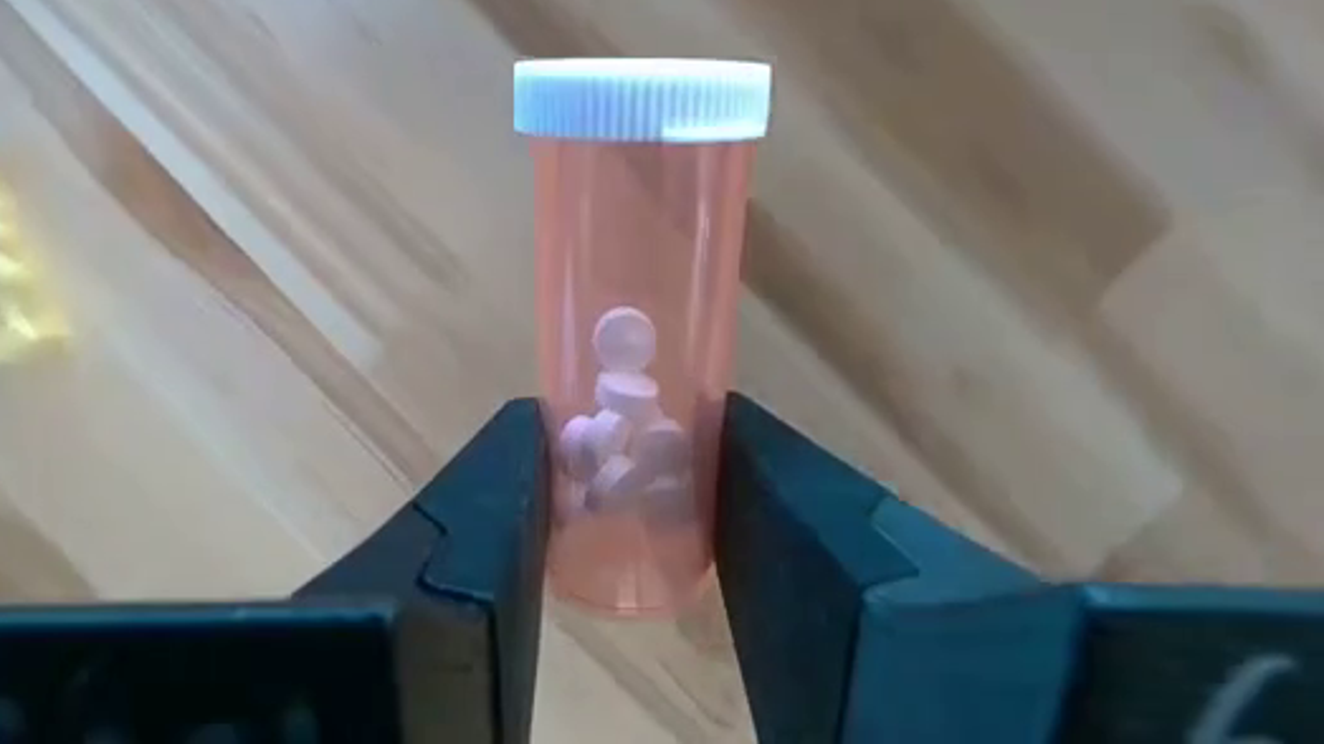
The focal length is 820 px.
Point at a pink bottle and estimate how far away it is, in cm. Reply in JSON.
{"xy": [644, 125], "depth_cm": 8.5}
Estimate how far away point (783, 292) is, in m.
0.208
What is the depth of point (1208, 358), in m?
0.203
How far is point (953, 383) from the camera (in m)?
0.206
